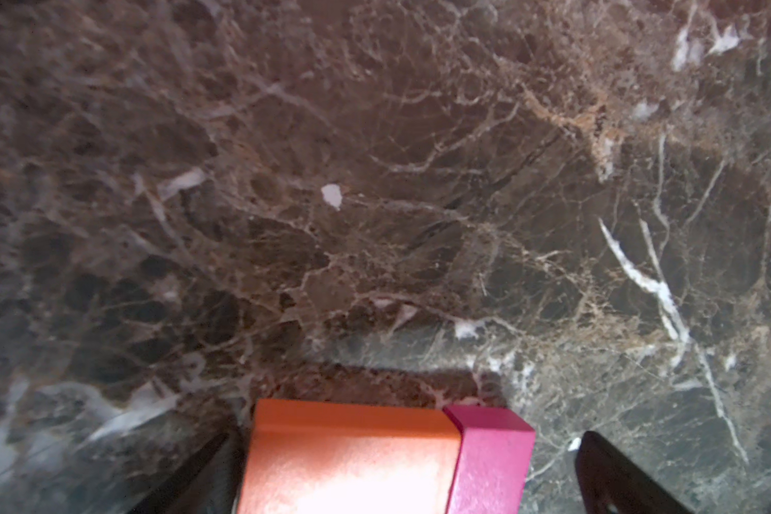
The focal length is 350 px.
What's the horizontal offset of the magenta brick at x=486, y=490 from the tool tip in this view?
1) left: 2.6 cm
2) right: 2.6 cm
2
